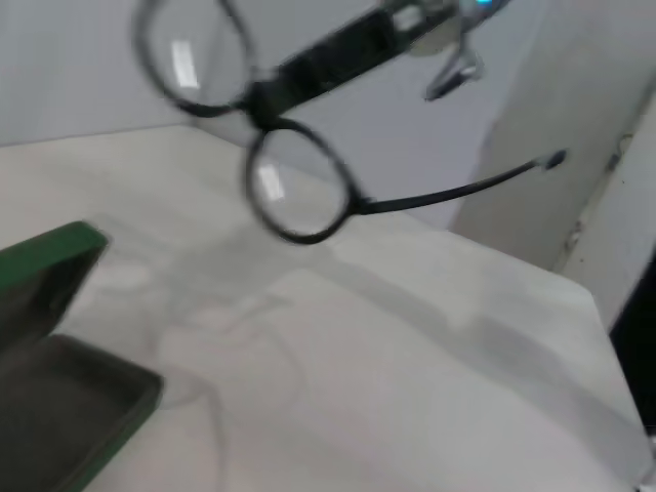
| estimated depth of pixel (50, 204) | 0.50 metres |
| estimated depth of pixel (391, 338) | 0.48 metres |
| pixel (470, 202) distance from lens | 1.92 metres |
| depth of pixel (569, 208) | 1.93 metres |
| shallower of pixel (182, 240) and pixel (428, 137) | pixel (182, 240) |
